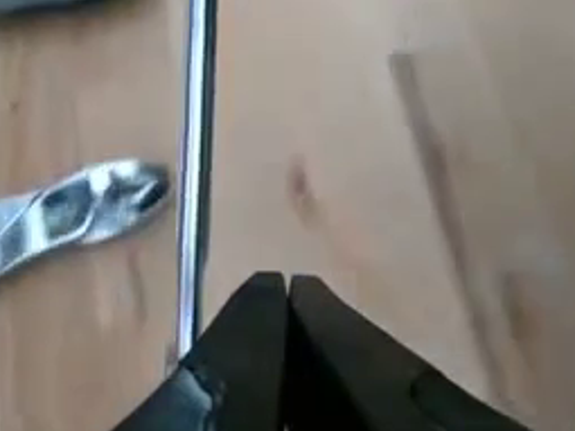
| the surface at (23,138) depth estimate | 11.2 in |
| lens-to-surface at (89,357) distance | 10.2 in |
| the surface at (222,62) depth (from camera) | 12.2 in |
